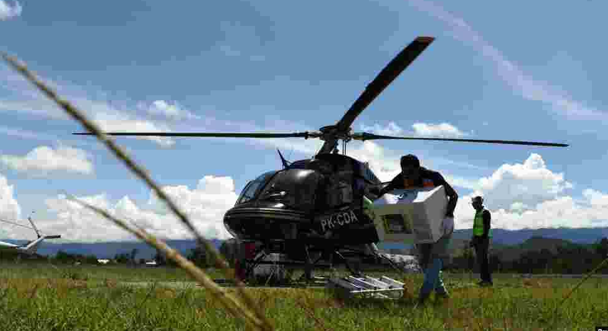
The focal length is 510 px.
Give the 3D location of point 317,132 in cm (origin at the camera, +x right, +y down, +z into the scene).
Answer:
(29, -68, 1067)

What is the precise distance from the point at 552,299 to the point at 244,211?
5.29 m

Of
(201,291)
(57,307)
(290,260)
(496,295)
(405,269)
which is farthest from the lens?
(405,269)

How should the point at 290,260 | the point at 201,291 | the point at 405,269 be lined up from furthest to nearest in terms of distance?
1. the point at 405,269
2. the point at 290,260
3. the point at 201,291

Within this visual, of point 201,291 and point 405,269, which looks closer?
point 201,291

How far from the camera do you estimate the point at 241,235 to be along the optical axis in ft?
31.9

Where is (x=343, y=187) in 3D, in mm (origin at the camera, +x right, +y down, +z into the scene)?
(763, 421, 9946)

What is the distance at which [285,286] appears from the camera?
9.01m

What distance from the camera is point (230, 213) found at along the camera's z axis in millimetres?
9731

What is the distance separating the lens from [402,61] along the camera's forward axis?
23.2ft

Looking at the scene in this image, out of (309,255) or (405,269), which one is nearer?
(309,255)

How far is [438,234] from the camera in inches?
227

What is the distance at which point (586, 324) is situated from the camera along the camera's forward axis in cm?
441

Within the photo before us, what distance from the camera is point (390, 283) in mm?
6808

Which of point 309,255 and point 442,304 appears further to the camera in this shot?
point 309,255

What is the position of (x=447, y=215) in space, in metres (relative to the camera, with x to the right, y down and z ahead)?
(1.74, 0.61, 6.23)

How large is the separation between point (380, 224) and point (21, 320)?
3.89 meters

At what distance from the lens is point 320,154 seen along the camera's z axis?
34.9 feet

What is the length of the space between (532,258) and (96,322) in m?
62.6

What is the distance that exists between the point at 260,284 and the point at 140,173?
33.2 ft

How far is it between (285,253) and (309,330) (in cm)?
727

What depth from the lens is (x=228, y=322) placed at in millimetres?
3132

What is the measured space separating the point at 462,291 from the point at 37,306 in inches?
226
